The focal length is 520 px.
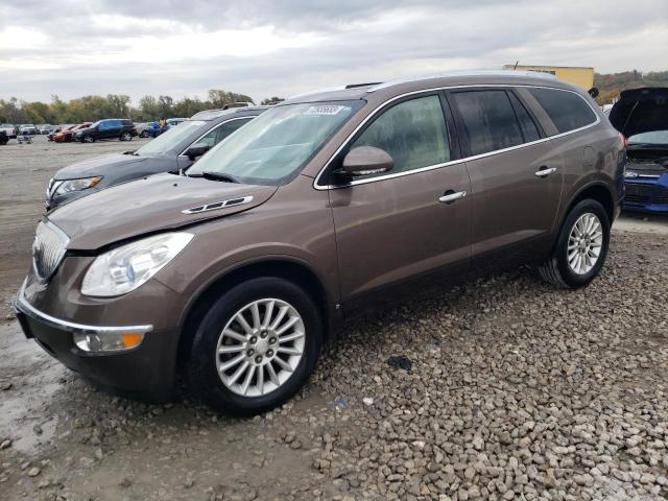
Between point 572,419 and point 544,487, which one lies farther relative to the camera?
point 572,419

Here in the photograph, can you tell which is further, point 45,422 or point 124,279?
point 45,422

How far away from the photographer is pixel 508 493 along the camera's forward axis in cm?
233

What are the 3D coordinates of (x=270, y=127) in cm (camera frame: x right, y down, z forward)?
(-47, -92, 391)

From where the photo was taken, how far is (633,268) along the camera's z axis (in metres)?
5.22

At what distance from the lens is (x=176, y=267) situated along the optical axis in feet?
8.44

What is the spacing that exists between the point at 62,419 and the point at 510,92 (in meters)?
3.88

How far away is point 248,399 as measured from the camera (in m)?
2.88

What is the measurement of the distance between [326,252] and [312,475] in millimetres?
1207

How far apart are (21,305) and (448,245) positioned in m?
2.66

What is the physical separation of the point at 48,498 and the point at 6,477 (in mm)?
328

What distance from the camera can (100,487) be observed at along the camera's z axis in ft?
8.05

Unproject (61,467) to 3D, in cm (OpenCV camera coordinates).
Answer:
(-136, 108, 260)

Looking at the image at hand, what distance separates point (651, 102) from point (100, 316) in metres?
8.23

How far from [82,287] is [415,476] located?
1.85m

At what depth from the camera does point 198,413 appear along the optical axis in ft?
9.94

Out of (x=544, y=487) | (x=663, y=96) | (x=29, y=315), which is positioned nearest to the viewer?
(x=544, y=487)

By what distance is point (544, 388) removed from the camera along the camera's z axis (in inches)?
123

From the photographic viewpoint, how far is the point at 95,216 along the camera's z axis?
9.59ft

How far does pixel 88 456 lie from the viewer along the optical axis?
2.68 meters

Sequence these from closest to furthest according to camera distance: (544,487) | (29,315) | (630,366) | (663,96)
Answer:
(544,487) < (29,315) < (630,366) < (663,96)

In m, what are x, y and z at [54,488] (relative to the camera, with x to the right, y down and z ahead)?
(-1.31, 1.12, 2.45)
